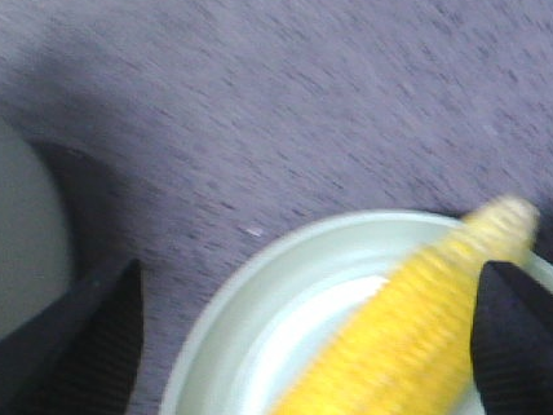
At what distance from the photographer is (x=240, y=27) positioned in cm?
34.4

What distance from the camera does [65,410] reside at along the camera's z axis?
0.078m

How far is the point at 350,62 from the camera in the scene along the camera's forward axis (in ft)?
1.006

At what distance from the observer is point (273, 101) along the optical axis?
0.322 metres

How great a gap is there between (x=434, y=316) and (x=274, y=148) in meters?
0.133

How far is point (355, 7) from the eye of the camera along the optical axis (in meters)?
0.313

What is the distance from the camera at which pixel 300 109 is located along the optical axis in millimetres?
314

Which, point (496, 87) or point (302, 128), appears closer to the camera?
point (496, 87)

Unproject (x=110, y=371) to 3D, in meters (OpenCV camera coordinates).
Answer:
(-0.023, 0.023, 0.094)

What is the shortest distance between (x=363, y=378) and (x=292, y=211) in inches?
4.16

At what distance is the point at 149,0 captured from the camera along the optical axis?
15.00 inches

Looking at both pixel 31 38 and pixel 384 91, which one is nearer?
pixel 384 91

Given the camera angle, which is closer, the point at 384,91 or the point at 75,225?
the point at 384,91

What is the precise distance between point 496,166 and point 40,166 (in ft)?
0.737

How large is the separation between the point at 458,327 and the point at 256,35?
198mm

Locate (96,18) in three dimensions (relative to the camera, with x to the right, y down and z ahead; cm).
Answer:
(-11.4, -11.9, 39.8)

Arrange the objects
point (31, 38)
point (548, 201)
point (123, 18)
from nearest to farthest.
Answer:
point (548, 201) → point (123, 18) → point (31, 38)

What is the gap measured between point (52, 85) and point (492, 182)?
277 millimetres

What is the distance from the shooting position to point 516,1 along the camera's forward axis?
0.901 feet

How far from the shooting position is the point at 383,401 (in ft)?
0.691

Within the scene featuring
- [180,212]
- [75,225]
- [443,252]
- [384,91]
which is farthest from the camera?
[75,225]

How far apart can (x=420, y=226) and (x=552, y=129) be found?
69mm

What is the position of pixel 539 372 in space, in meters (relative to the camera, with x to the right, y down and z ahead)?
(0.034, 0.021, 0.084)
